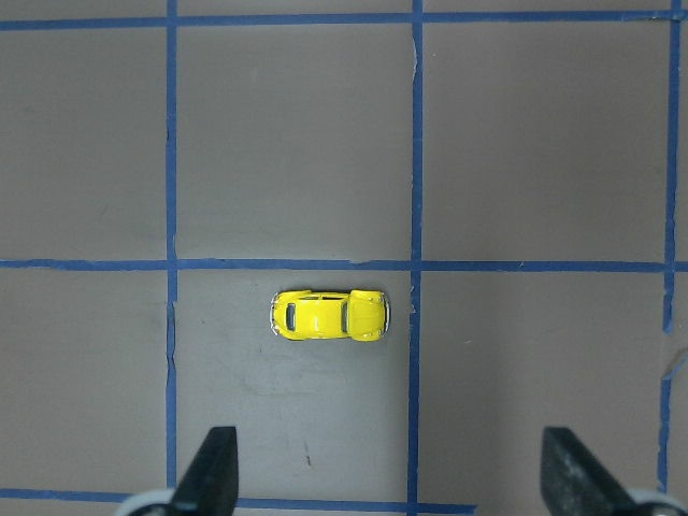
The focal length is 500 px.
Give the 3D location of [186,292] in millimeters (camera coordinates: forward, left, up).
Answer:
(498, 162, -36)

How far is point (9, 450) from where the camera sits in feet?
1.668

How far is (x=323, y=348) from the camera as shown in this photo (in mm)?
495

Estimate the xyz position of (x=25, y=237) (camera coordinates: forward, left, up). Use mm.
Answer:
(502, 328, 20)

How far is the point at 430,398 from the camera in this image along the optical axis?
491 mm

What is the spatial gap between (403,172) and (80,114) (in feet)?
1.077

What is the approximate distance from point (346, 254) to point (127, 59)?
291 millimetres

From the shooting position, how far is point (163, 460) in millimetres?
503

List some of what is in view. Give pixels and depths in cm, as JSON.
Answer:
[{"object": "car", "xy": [330, 316], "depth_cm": 45.6}]

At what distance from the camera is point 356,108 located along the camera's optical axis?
486 millimetres

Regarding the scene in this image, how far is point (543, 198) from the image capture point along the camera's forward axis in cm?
48.1

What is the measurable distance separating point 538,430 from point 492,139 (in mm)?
288

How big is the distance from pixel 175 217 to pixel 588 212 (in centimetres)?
40.4

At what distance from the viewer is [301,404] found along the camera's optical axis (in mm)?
497

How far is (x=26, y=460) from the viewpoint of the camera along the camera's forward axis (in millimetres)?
508
